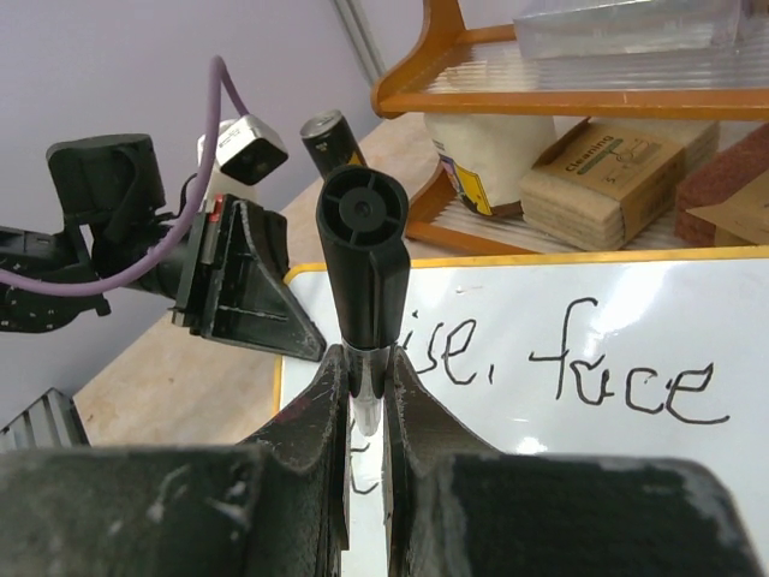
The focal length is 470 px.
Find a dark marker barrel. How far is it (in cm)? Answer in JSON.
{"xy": [327, 135], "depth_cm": 52.1}
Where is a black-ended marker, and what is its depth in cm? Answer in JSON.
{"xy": [362, 215], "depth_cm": 7.5}
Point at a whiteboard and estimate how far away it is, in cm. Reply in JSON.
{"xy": [633, 360], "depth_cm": 22.3}
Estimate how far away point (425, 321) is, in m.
0.28
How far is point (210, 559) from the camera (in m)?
0.03
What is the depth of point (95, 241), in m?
0.35
